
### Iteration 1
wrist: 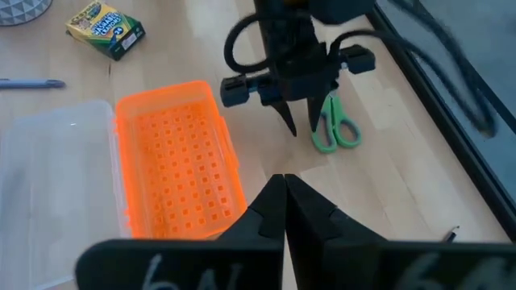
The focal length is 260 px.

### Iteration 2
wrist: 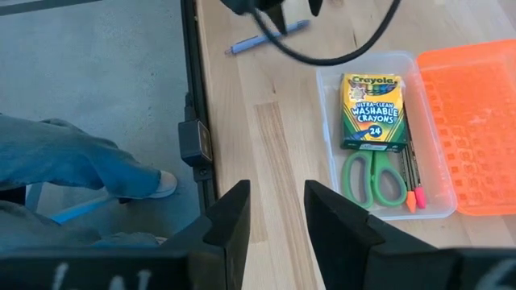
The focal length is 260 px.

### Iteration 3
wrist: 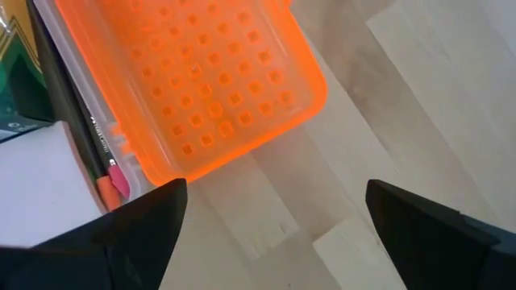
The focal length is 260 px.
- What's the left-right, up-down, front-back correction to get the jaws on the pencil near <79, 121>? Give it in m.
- Left 0.14 m, up 0.01 m, forward 0.09 m
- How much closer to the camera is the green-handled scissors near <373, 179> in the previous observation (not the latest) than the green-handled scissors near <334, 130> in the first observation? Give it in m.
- 0.07 m
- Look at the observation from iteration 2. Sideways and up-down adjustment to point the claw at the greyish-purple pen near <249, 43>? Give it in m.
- Left 0.02 m, up 0.06 m
